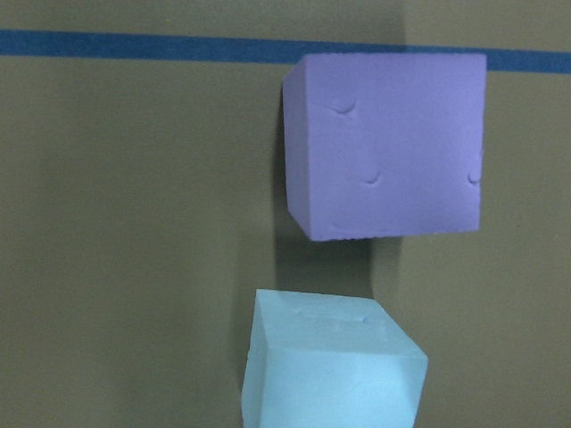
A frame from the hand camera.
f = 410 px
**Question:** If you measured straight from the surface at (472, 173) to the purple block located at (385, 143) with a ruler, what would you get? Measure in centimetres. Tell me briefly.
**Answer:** From the surface at (472, 173) to the purple block located at (385, 143) it is 3.3 centimetres.

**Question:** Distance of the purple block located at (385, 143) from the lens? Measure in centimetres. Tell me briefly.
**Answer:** The purple block located at (385, 143) lies at roughly 13.5 centimetres from the camera.

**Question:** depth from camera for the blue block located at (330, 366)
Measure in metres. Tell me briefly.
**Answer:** Measured from the camera, the blue block located at (330, 366) is 0.133 metres away.

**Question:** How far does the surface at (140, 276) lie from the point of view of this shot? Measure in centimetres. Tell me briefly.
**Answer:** From where the picture was taken, the surface at (140, 276) is about 19.2 centimetres away.

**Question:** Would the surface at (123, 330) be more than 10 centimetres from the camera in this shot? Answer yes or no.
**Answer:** Yes

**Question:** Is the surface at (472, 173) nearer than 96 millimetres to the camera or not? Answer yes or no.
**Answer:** No

